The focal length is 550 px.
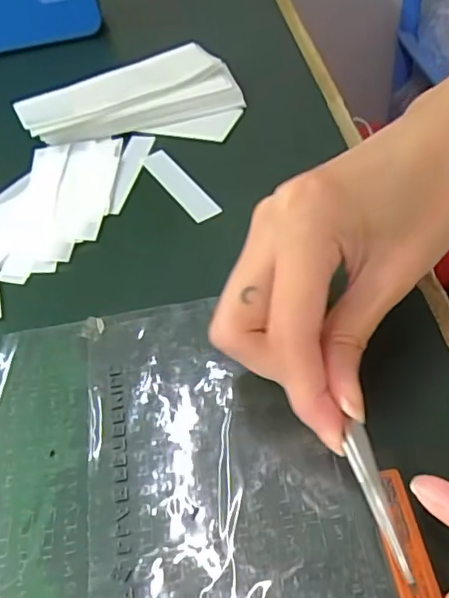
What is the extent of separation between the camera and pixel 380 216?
0.609 ft

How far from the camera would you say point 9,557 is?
7.40 inches

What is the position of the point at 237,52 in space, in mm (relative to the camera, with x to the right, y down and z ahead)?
(27, -434, 1115)

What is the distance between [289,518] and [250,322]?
0.231 ft

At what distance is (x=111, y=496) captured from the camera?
19.9 cm

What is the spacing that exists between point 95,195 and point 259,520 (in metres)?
0.209

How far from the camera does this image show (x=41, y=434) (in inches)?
8.79

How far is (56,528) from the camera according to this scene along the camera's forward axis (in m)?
0.193

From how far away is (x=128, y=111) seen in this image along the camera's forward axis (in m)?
0.362

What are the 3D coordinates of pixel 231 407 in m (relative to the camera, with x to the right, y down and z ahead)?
(0.003, 0.045, 0.219)

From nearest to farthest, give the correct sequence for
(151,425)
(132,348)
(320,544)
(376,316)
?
1. (320,544)
2. (376,316)
3. (151,425)
4. (132,348)

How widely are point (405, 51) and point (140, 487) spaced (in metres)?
0.929

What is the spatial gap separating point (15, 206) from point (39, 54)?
0.621ft

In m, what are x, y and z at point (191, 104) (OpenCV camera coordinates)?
(-0.019, -0.113, 0.367)

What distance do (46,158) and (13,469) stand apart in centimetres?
20.5

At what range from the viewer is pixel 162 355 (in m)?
0.244

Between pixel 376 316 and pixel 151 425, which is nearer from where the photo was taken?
pixel 376 316

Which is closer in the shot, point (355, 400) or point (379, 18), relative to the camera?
point (355, 400)

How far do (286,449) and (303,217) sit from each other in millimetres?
86

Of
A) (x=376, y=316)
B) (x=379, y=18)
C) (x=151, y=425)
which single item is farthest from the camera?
(x=379, y=18)

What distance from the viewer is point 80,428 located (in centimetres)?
22.3

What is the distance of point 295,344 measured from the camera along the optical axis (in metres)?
0.177

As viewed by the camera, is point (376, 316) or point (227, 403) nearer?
point (376, 316)
